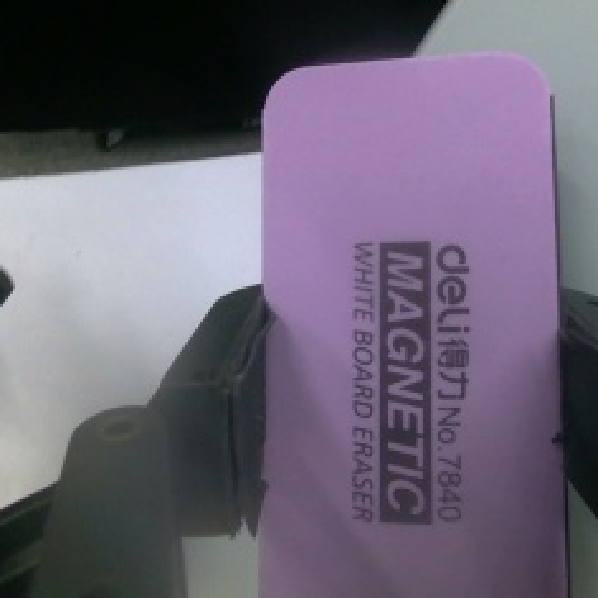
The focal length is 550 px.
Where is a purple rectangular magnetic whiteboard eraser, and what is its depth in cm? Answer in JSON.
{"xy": [414, 505], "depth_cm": 7.8}
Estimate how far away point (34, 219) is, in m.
0.386
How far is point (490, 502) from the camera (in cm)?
7.7
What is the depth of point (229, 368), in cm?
7.0
